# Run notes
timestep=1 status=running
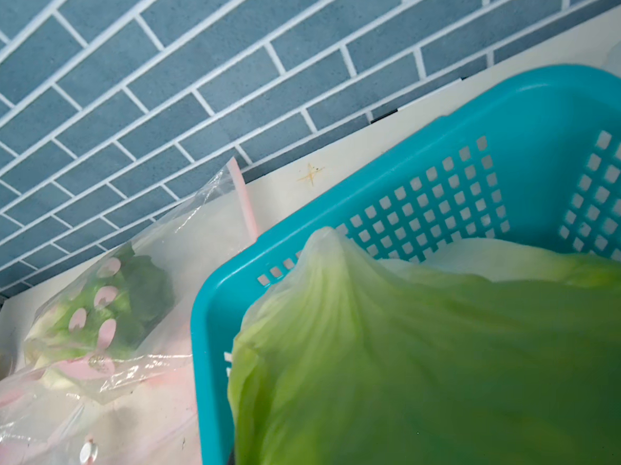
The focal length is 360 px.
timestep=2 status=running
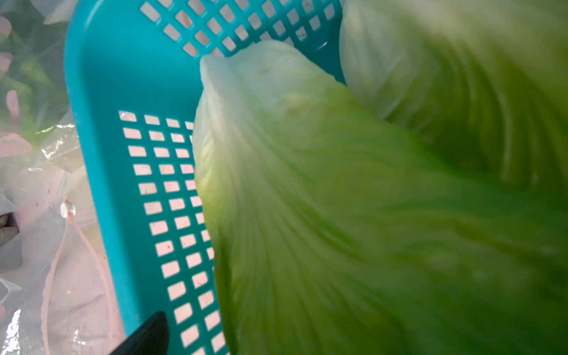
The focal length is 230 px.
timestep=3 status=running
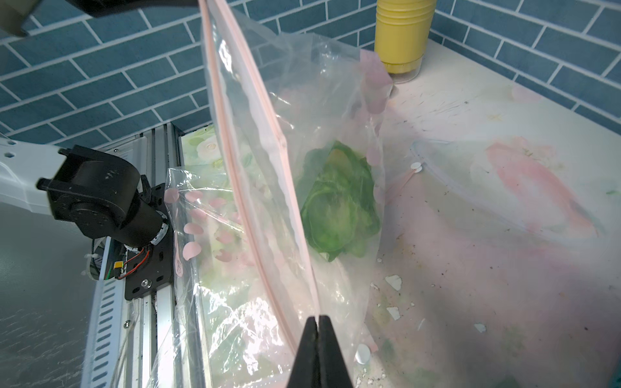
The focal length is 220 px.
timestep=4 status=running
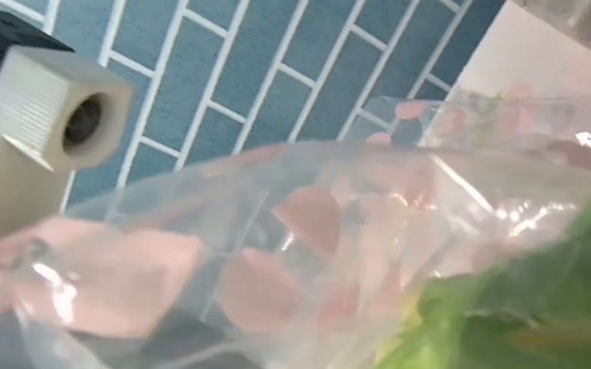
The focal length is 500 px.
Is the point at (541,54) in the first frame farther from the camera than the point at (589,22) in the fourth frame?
yes
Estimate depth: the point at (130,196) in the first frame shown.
about 49.5 cm
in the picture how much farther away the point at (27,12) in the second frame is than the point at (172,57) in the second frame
about 7.4 cm
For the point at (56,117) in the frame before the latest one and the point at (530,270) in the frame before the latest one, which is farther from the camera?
the point at (56,117) in the frame before the latest one
